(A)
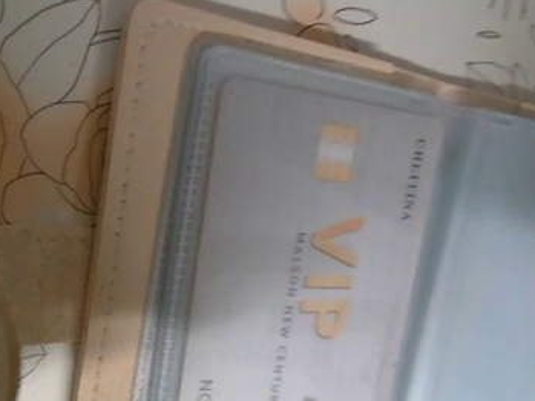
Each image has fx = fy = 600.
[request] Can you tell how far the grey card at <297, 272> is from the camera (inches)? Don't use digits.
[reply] five inches
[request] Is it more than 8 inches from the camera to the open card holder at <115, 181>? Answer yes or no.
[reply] no
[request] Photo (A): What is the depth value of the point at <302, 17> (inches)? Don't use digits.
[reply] five inches
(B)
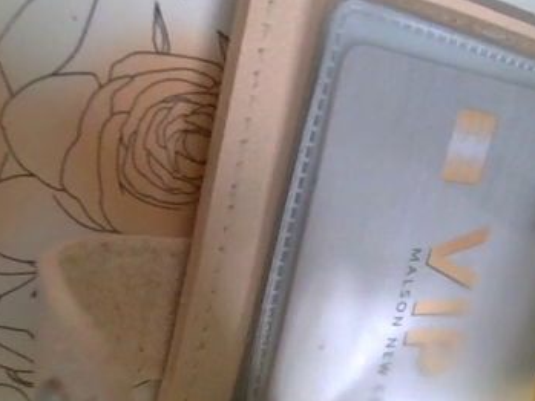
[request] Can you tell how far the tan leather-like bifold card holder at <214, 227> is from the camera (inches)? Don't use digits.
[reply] three inches
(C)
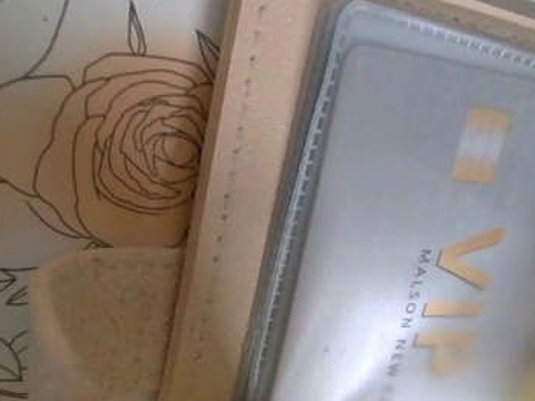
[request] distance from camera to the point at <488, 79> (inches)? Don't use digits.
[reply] four inches
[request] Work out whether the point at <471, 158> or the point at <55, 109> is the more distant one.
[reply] the point at <471, 158>
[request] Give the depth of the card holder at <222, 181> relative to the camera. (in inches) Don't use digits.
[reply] three inches
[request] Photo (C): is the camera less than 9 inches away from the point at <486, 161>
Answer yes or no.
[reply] yes
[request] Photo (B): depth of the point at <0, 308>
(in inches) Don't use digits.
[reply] three inches
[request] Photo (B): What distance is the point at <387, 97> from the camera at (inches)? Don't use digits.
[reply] three inches
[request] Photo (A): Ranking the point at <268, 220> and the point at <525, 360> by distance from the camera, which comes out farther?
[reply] the point at <525, 360>
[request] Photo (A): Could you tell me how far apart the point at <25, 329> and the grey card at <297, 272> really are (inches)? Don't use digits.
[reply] two inches
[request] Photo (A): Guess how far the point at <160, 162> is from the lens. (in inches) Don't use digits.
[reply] four inches
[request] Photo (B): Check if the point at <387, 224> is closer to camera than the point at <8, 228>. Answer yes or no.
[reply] no
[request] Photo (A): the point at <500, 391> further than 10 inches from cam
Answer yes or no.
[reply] no
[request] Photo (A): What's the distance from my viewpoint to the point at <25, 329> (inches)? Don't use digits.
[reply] four inches
